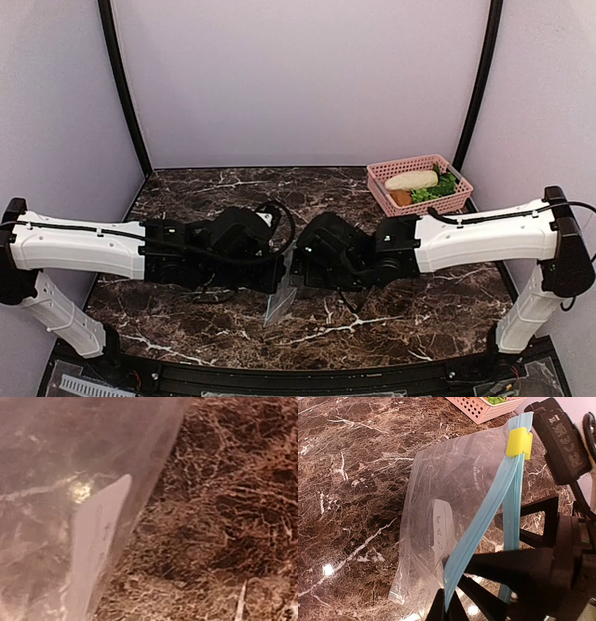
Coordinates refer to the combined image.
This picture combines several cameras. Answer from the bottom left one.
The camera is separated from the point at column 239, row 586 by 21.9 cm.
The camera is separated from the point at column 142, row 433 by 24.4 cm.
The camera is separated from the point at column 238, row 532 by 22.3 cm.
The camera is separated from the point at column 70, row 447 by 25.3 cm.
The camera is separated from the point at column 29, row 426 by 26.0 cm.
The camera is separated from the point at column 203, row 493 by 23.1 cm.
